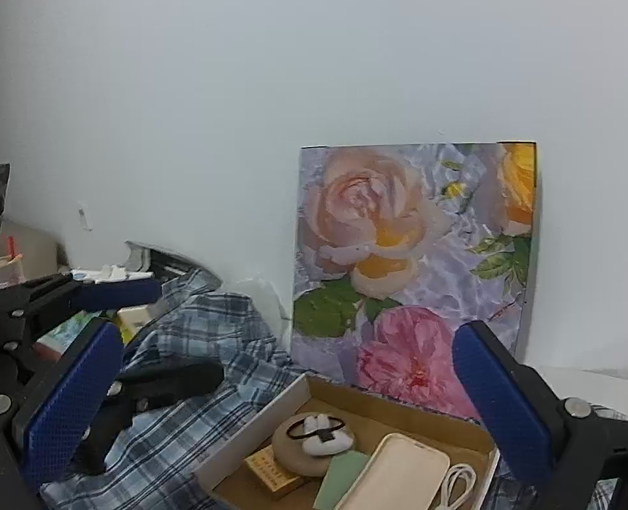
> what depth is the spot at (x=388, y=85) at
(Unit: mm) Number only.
439
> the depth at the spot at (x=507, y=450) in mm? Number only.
78
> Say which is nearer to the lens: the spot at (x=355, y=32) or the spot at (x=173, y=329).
spot at (x=355, y=32)
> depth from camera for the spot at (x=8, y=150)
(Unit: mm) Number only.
1399
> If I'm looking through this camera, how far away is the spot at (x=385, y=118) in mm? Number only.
457
